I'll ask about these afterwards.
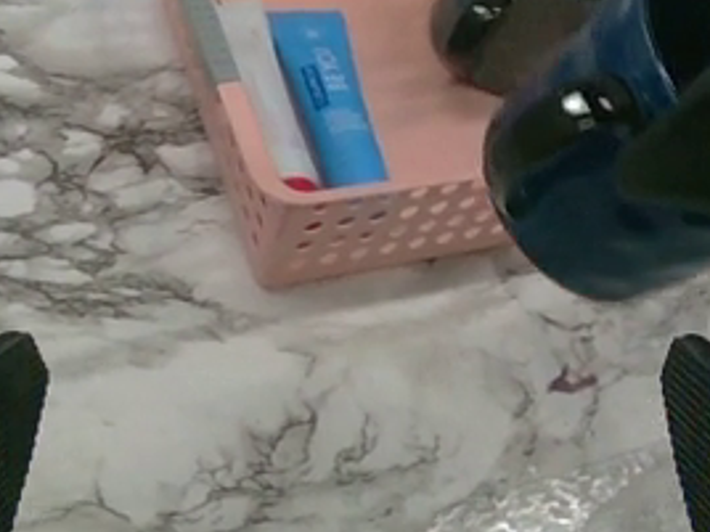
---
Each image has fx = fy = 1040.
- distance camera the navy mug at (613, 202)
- 28.8 cm from the camera.
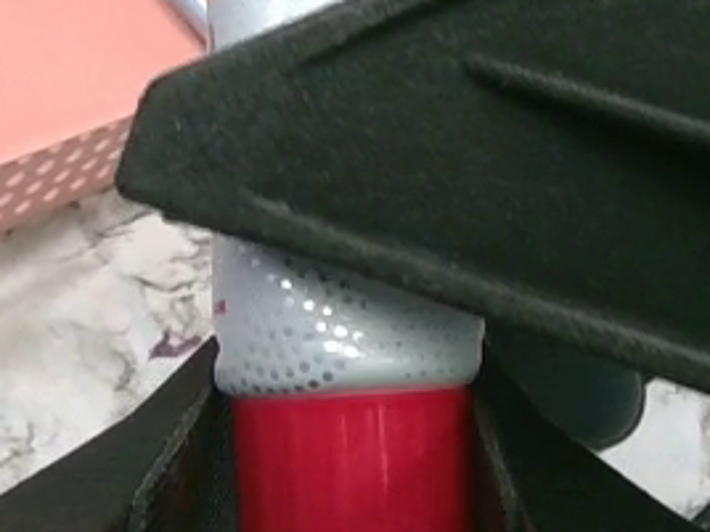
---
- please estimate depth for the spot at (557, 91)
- The camera is 10.3 cm from the spot at (557, 91).
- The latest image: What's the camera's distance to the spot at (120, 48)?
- Around 55.5 cm.
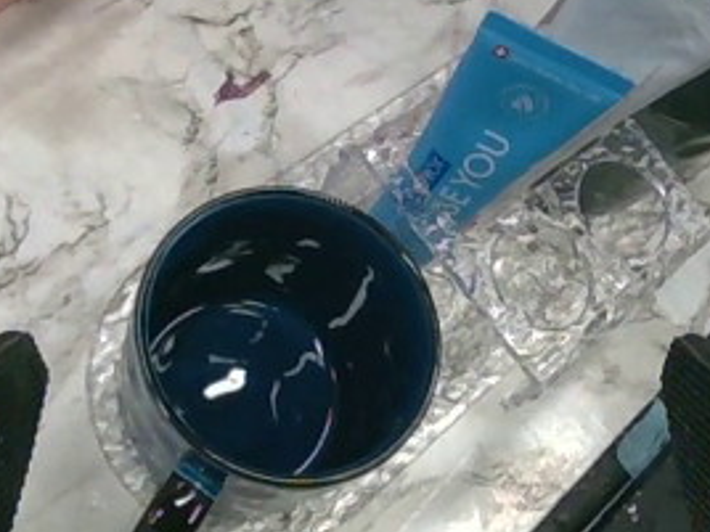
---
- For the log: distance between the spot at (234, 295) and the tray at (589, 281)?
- About 12.2 cm, straight-line.
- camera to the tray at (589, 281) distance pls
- Somewhere near 34.5 cm.
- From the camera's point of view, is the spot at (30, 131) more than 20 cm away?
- Yes.
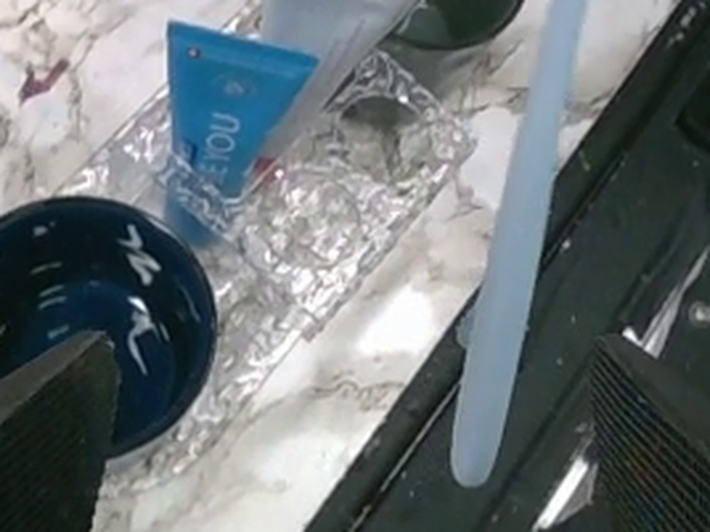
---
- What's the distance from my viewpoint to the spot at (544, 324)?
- Around 48.4 cm.
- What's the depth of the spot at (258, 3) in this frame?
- That's 49.3 cm.
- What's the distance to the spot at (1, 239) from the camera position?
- Roughly 34.9 cm from the viewpoint.
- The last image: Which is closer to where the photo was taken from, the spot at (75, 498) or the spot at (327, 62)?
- Closer: the spot at (75, 498)
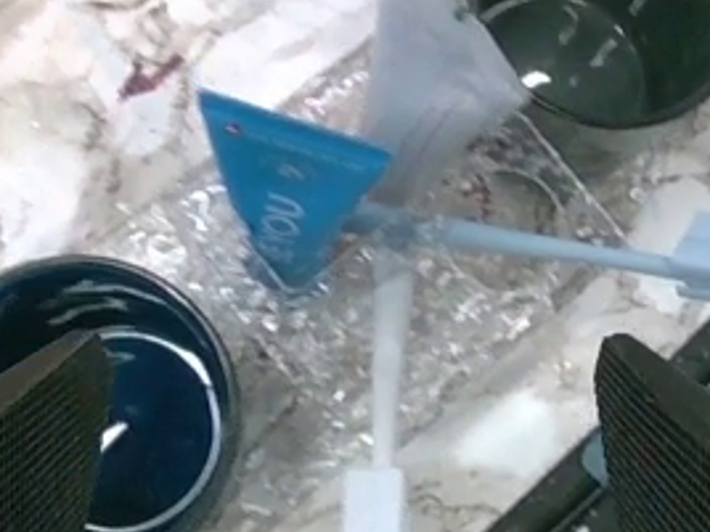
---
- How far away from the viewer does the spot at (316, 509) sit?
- 36.9 cm from the camera.
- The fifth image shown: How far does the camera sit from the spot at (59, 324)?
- Roughly 33.0 cm from the viewpoint.
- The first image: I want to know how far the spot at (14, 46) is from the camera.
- About 52.0 cm.
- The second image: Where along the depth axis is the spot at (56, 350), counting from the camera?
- The spot at (56, 350) sits about 44.8 cm away.
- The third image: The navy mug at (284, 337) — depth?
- Depth: 37.8 cm.
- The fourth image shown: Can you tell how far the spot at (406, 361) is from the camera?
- Roughly 46.0 cm from the viewpoint.
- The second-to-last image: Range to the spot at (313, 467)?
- The depth is 43.8 cm.
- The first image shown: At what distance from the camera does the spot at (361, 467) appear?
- Close to 44.5 cm.
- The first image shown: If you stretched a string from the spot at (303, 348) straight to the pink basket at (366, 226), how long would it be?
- 6.4 cm
